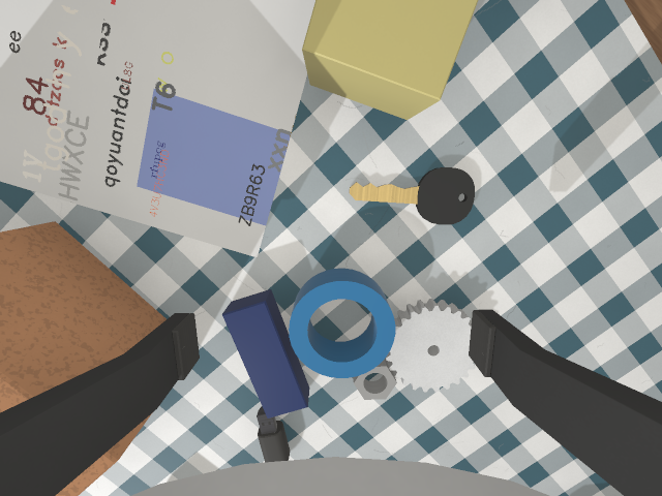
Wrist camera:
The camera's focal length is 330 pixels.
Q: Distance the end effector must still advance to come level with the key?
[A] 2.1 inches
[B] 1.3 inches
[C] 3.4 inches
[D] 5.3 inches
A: B
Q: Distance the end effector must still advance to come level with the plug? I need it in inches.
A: 1.0 inches
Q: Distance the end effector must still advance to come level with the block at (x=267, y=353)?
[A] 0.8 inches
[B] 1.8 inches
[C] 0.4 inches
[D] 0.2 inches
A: A
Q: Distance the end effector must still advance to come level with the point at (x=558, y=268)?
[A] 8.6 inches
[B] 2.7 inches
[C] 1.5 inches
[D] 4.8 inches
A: C
